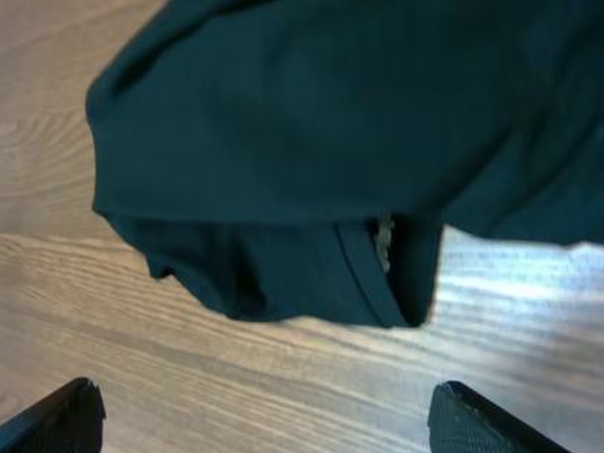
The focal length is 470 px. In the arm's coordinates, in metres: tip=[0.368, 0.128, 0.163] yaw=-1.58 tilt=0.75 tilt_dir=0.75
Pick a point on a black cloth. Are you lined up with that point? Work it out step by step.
Black cloth: pixel (491, 105)
Where the gripper would land if lowered straight down: (447, 329)
Error right in the image ≈ 0.030 m
Error up in the image ≈ 0.095 m
Image right, in the arm's axes = (cos(yaw), sin(yaw)) = (cos(-1.58), sin(-1.58)) = (-0.009, -1.000)
Image up, in the arm's axes = (-sin(yaw), cos(yaw)) = (1.000, -0.009)
Move = error right × image right + error up × image up = 0.030 × (-0.009, -1.000) + 0.095 × (1.000, -0.009) = (0.095, -0.031) m
Target = tip + move = (0.368, 0.128) + (0.095, -0.031) = (0.463, 0.097) m
Length of the move = √(0.095² + (-0.031)²) = 0.100 m
Lined up (within 0.02 m)? 0.100 ≥ 0.02, so no
